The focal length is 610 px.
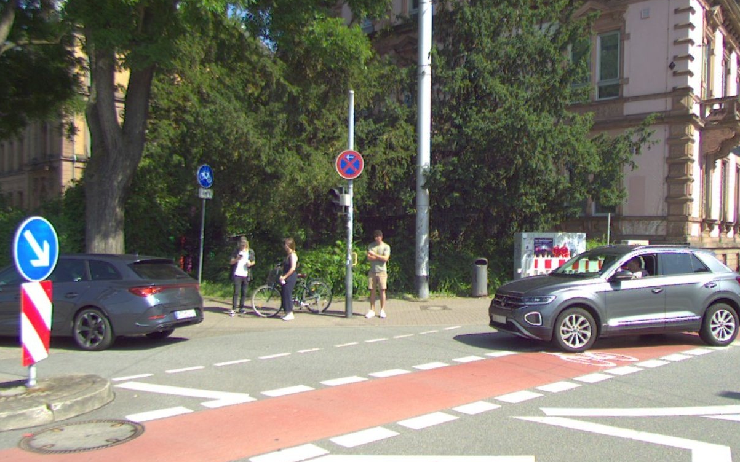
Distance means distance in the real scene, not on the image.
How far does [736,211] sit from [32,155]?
45.3 meters

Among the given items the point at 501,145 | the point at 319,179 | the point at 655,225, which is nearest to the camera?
the point at 319,179

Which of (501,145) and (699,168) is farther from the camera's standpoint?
(699,168)

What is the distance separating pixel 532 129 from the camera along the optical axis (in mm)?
13932

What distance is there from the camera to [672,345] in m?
9.23

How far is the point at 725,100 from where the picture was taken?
2018 centimetres

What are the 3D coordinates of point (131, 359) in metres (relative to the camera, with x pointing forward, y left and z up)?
(8.64, 3.32, -1.74)

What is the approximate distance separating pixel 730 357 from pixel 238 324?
9.18 m

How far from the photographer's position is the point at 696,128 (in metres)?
19.3

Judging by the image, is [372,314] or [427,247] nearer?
[372,314]

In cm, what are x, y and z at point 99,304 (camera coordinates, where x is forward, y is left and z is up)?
(919, 399, -105)

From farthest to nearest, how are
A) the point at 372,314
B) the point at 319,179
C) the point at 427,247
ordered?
1. the point at 427,247
2. the point at 319,179
3. the point at 372,314

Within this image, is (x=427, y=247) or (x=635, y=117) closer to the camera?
(x=427, y=247)

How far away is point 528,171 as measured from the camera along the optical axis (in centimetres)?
1573

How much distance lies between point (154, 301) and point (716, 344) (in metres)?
8.64

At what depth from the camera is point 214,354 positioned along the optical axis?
29.7 ft

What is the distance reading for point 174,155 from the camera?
104ft

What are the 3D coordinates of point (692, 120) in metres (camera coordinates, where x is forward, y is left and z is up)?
(19.13, -10.27, 3.40)

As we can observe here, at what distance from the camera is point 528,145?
1555 cm

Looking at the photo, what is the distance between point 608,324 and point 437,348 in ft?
8.31

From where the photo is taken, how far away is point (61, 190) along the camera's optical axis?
19.4m

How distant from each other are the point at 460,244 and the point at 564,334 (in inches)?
385

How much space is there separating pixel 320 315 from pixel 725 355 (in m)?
8.15
